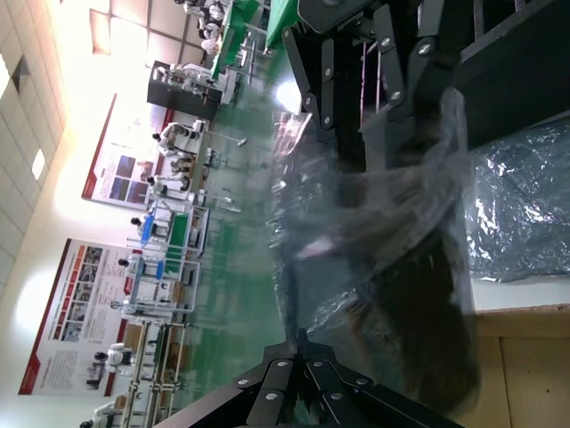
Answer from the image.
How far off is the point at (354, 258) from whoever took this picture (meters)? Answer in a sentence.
The point at (354, 258) sits 0.156 meters from the camera.

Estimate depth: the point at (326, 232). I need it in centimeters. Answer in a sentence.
The point at (326, 232) is at a depth of 15.7 centimeters.

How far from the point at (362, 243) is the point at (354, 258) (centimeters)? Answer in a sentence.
The actual distance between the point at (354, 258) and the point at (362, 243) is close to 0.7 centimeters.

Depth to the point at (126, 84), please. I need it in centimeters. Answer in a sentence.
The z-distance from the camera to the point at (126, 84) is 689.4 centimeters.

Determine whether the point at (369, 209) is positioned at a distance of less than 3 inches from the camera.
no

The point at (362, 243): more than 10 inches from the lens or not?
no

